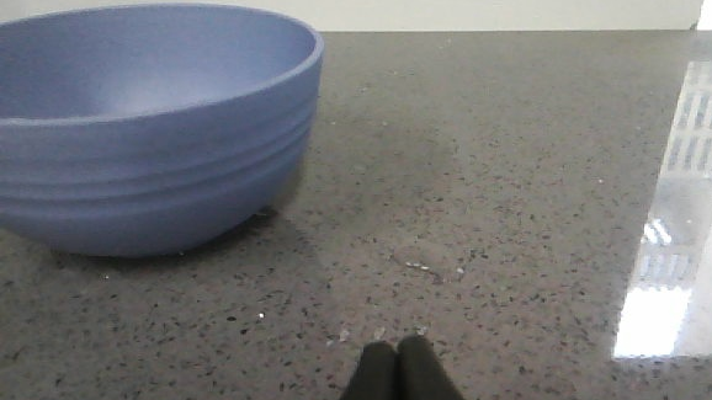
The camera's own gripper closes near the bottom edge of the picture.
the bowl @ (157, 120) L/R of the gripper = left
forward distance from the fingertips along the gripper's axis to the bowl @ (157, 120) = 0.08 m
